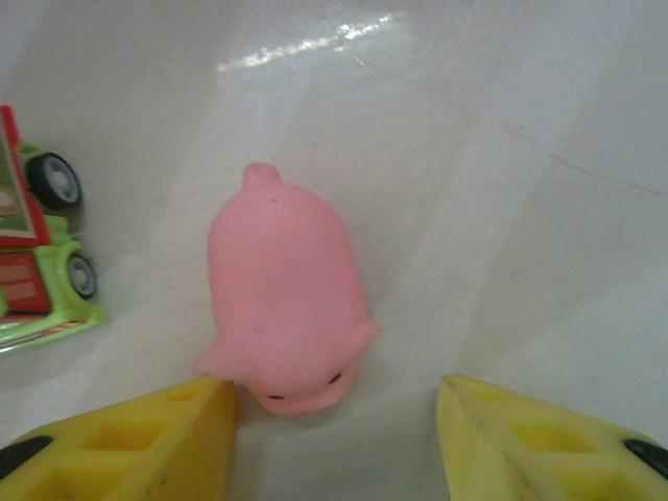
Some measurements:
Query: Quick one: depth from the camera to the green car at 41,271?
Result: 8.2 cm
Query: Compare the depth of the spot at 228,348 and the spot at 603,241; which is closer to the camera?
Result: the spot at 228,348
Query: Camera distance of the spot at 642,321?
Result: 9.8 cm
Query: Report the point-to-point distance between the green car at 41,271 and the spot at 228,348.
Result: 4.3 cm
